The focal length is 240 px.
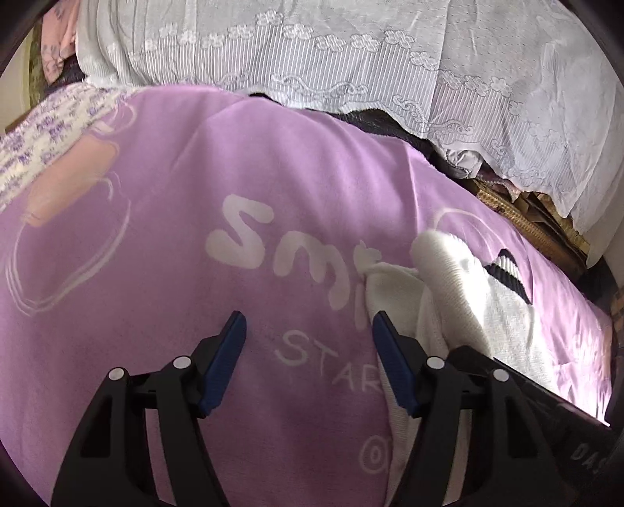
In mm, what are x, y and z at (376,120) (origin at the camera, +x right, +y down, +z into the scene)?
(131, -265, 401)

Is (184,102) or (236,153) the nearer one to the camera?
(236,153)

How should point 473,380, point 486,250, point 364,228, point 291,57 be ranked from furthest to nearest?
point 291,57
point 486,250
point 364,228
point 473,380

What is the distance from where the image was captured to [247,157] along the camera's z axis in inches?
8.48

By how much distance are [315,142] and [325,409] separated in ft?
0.884

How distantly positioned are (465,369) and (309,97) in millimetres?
466

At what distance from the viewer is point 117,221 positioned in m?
0.140

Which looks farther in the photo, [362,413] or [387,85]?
[387,85]

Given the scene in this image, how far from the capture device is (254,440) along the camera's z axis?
0.088 meters

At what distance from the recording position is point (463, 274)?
0.396ft

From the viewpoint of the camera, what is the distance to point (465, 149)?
14.79 inches

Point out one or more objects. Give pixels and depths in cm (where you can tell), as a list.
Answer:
- sweater (449, 281): 11.7 cm
- bare blanket (195, 273): 13.5 cm
- floral cloth (47, 133)
- white lace cover (390, 59)

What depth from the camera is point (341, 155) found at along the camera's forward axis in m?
0.267

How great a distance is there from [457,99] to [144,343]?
21.62 inches

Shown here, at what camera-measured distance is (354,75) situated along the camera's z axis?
0.339 metres

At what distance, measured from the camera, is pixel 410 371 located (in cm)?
7.3

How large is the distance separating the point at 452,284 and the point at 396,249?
0.101 metres

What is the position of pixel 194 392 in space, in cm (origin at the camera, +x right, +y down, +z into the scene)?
(-3.8, 4.5, 6.4)
